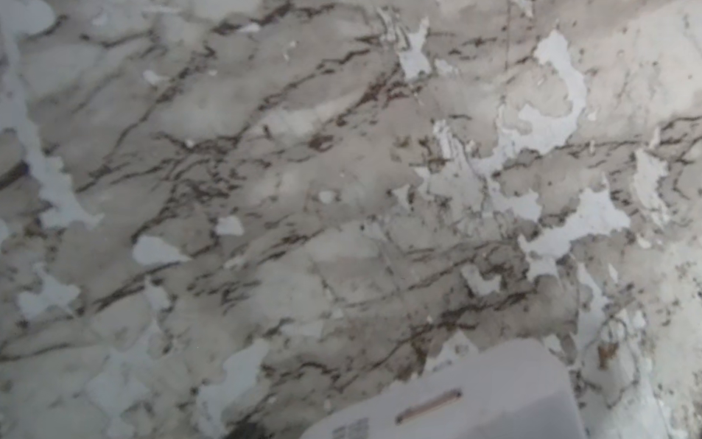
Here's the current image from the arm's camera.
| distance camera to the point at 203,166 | 0.108 metres |
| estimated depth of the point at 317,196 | 0.108 metres |
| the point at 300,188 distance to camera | 0.108 metres |
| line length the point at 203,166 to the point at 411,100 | 0.043 metres |
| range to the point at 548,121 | 0.105 metres |
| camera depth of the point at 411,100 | 0.106 metres |
